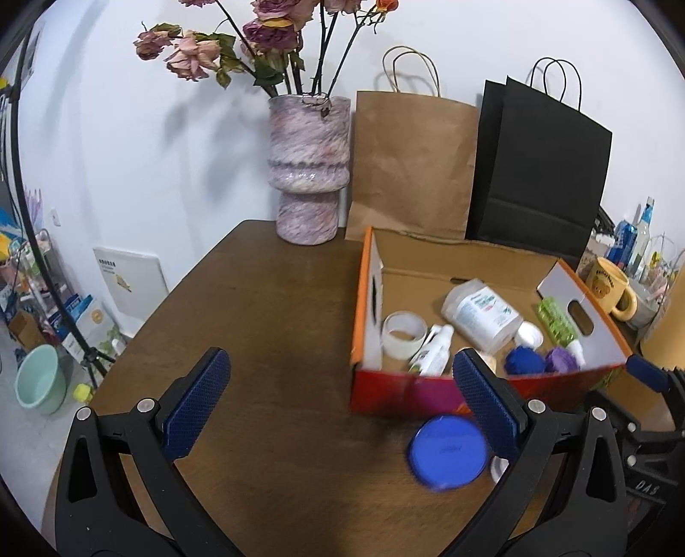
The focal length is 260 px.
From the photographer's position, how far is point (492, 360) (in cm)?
20.0

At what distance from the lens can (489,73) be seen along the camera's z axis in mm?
307

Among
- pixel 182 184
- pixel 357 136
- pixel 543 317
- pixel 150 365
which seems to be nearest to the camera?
pixel 150 365

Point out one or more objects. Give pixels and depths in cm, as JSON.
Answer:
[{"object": "blue disc lid", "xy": [447, 449], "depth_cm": 15.3}]

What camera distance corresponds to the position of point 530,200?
1.065ft

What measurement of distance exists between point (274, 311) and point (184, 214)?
44.0cm

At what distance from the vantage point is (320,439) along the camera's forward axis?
17.4 centimetres

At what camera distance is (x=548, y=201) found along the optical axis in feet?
1.041

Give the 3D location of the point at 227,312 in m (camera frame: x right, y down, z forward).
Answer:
(-0.131, 0.048, 0.284)

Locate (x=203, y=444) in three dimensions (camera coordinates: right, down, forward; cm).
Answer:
(-10.8, 13.6, 15.4)

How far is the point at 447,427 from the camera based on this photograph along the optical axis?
0.169m

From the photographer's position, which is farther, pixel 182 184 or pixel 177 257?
pixel 177 257

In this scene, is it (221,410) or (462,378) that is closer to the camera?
(462,378)

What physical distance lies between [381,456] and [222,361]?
0.146 meters

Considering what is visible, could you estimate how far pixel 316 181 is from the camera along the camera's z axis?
35.5 cm

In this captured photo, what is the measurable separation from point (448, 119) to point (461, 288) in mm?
260

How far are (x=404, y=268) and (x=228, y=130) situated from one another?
0.424m

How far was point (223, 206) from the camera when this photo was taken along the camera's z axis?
20.78 inches
